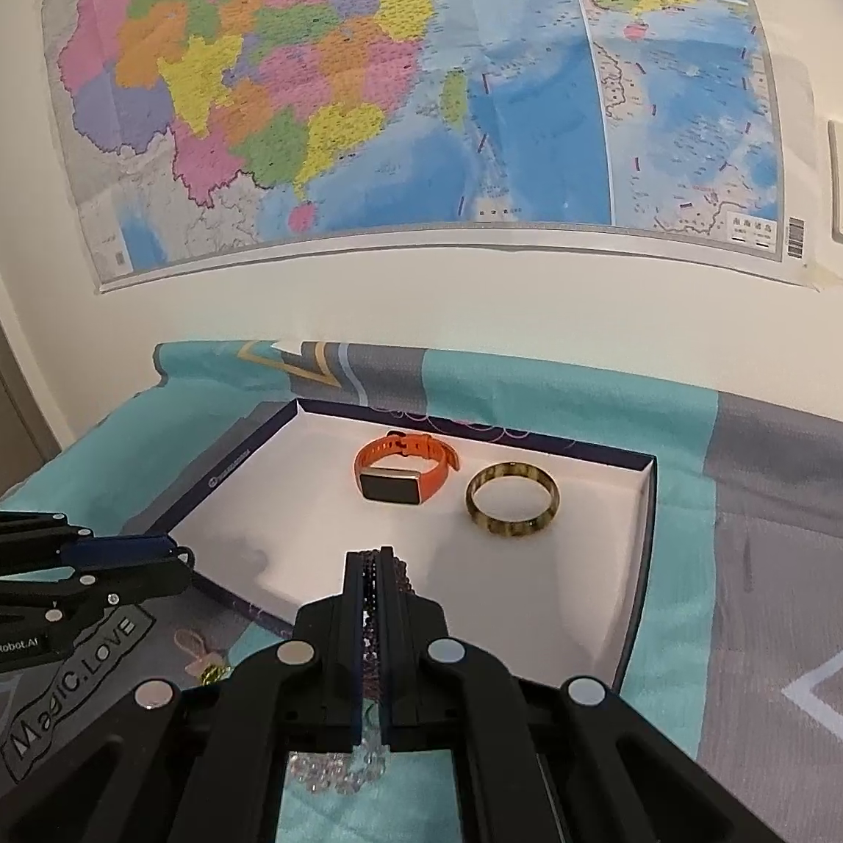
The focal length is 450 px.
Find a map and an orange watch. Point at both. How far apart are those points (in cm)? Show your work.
Map: pixel (261, 99), depth ≈ 32.2 cm
Orange watch: pixel (384, 484), depth ≈ 29.9 cm
Offset in the image plane ≈ 37.4 cm
Depth offset = 32.2 - 29.9 = 2.3 cm
Distance = sqrt(offset in the image plane^2 + depth offset^2) = sqrt(37.4^2 + 2.3^2) = 37.5 cm
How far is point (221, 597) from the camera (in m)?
0.254
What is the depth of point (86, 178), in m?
0.517
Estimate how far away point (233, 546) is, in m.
0.303
